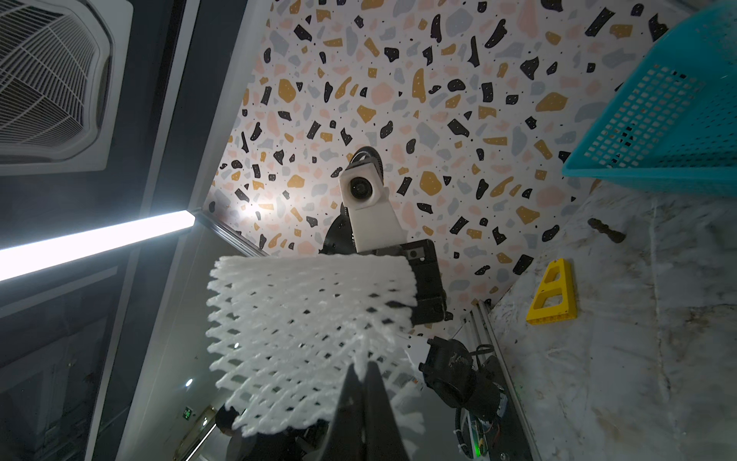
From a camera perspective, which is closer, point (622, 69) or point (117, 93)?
point (622, 69)

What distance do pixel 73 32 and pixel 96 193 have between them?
3.110ft

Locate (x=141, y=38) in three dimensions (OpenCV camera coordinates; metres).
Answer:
(-1.332, -1.062, 1.548)

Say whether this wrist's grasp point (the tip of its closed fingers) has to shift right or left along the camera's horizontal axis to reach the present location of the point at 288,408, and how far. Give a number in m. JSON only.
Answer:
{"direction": "left", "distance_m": 0.034}

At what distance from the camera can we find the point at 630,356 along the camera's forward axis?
320 millimetres

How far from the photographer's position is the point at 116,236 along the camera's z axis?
0.621m

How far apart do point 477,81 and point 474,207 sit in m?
0.293

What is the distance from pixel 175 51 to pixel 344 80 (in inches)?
62.99

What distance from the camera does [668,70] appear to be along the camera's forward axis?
435mm

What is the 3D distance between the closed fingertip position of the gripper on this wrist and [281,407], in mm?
45

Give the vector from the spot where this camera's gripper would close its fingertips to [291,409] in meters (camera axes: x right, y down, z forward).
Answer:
(-0.032, 0.024, 0.019)

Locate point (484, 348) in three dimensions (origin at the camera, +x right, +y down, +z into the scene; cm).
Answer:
(28.0, 25.6, 59.5)

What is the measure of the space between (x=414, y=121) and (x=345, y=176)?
0.553 m

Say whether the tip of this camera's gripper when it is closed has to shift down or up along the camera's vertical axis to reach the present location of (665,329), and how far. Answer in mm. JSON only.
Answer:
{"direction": "down", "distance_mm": 59}

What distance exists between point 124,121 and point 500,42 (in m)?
2.190

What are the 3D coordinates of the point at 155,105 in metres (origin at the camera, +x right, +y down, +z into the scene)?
(-1.425, -0.787, 1.766)

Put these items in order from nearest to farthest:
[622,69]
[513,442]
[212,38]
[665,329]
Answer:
[665,329] → [513,442] → [622,69] → [212,38]

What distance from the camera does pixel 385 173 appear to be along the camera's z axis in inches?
29.49

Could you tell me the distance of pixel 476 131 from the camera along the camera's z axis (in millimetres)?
664

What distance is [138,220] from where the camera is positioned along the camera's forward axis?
687 millimetres

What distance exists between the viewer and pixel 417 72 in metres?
0.670

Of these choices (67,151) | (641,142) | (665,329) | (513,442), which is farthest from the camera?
(67,151)

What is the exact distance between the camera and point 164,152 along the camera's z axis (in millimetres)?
1983

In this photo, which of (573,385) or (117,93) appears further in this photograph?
(117,93)

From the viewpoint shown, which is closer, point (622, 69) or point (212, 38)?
point (622, 69)

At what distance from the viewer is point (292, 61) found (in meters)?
0.750

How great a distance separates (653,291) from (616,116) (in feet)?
0.999
